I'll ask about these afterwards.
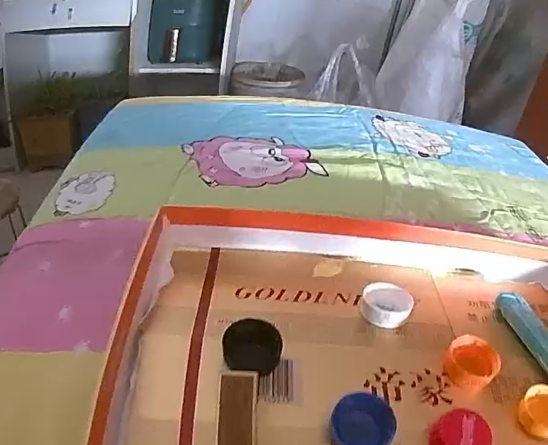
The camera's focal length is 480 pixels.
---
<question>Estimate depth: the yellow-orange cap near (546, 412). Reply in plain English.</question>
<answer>Its depth is about 20.4 cm.</answer>
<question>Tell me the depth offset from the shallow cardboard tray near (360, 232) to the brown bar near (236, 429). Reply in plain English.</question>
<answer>Close to -12.4 cm.</answer>
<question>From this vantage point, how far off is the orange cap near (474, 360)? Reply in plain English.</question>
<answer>Somewhere near 23.4 cm.</answer>
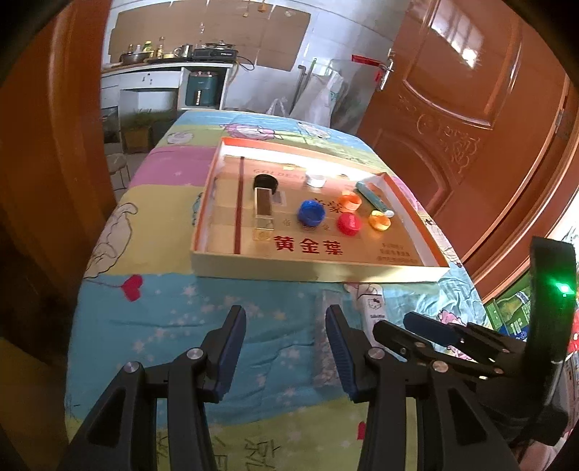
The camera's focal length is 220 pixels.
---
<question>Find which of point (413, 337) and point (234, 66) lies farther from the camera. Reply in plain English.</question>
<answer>That would be point (234, 66).</answer>
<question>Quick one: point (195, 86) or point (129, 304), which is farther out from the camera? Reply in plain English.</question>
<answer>The more distant is point (195, 86).</answer>
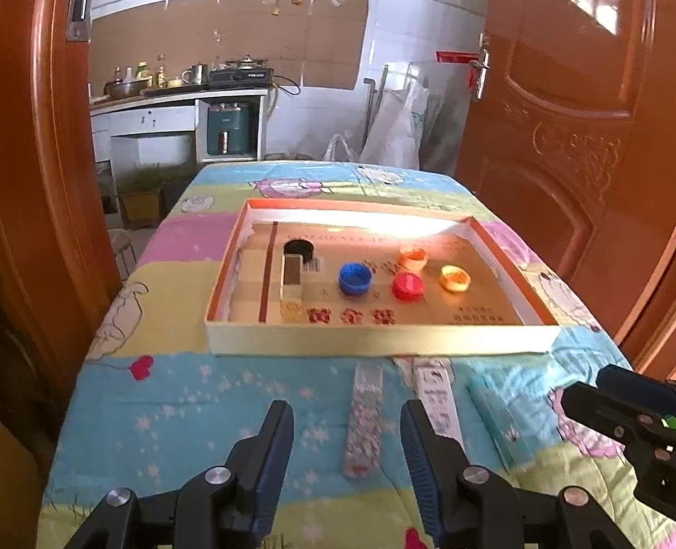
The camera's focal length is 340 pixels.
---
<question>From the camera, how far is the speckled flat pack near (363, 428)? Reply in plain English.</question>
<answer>18.6 cm, roughly.</answer>
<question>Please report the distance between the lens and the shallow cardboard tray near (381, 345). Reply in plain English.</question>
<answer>Approximately 25.0 cm.</answer>
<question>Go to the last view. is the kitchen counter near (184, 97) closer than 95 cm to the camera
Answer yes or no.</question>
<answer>No.</answer>
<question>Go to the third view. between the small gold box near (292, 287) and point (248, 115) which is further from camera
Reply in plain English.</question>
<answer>Point (248, 115) is the more distant one.</answer>
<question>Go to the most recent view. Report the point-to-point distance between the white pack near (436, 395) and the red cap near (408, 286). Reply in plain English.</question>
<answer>Looks like 11.9 cm.</answer>
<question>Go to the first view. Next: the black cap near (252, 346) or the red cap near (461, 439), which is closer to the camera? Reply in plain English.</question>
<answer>The red cap is closer.</answer>
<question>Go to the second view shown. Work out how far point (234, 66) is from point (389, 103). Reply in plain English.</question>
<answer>Around 138.7 cm.</answer>
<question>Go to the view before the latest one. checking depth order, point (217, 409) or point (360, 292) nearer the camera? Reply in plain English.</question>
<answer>The nearer one is point (217, 409).</answer>
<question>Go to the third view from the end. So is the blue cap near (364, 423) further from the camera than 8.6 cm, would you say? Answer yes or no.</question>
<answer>Yes.</answer>
